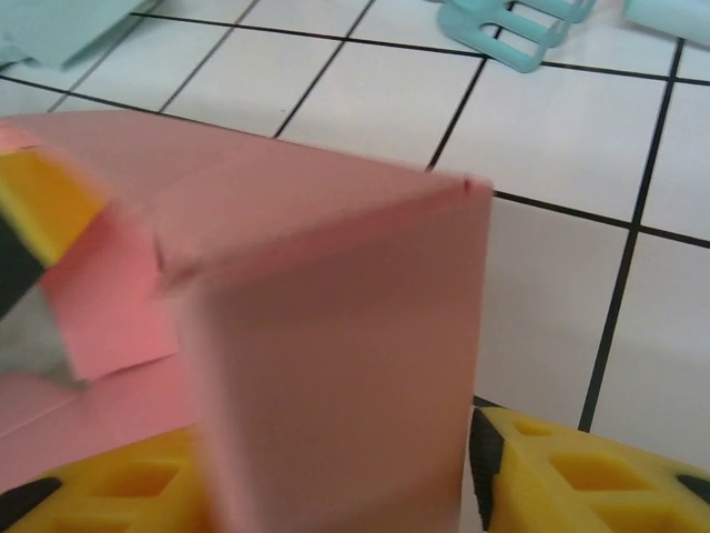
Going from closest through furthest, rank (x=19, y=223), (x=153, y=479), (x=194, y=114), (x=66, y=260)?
(x=153, y=479), (x=19, y=223), (x=66, y=260), (x=194, y=114)

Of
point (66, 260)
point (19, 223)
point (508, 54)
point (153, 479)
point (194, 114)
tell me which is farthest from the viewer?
point (194, 114)

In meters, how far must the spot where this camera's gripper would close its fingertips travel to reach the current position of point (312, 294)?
0.055

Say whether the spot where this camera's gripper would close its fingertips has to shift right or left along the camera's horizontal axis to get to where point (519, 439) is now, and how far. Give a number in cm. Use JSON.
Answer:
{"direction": "right", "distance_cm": 2.6}

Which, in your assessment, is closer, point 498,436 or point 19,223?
point 498,436

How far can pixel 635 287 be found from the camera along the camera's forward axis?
0.596 ft

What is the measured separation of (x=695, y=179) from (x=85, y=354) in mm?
278

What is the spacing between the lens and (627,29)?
255 millimetres

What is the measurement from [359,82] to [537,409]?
0.216 metres

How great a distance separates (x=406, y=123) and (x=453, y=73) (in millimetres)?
48

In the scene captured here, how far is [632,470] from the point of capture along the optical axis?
6.4 centimetres

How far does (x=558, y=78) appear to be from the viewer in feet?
0.811

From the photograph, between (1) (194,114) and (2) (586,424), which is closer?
(2) (586,424)

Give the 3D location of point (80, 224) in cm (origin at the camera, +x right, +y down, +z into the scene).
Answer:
(-8.9, -1.5, 14.2)

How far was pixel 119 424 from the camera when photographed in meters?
0.181

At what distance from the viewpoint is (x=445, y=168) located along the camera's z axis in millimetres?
232

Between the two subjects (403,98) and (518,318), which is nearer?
(518,318)

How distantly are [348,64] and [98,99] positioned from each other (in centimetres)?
19.5

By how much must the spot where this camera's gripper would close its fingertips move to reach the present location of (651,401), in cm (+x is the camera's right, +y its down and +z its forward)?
(10.8, 1.4, 6.7)

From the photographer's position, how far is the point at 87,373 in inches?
7.18

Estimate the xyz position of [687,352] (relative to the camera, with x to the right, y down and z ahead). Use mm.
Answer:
(127, 31, 166)

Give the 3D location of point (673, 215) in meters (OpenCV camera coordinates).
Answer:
(0.142, -0.025, 0.194)

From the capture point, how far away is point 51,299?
0.534ft

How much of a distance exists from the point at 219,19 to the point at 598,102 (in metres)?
0.290

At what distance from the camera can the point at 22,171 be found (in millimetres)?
127

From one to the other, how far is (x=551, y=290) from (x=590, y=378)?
0.128ft

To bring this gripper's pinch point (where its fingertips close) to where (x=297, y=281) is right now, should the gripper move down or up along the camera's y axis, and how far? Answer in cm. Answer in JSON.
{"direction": "up", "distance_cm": 3.3}
